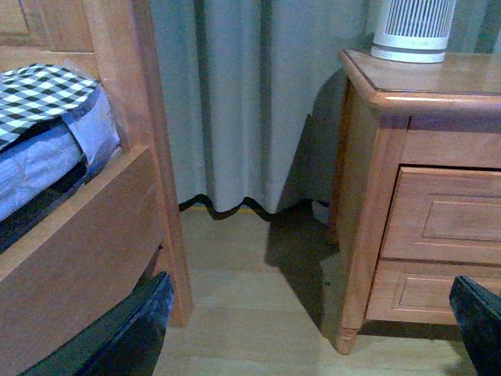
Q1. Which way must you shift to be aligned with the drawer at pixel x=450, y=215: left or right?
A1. right

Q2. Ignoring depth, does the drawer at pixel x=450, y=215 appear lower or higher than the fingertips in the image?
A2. higher

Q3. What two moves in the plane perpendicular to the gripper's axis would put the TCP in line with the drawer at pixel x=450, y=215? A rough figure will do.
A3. right 23 centimeters, then down 17 centimeters

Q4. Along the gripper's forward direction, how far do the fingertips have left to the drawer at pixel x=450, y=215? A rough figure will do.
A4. 33 centimeters

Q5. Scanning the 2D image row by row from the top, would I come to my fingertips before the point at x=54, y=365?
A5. yes

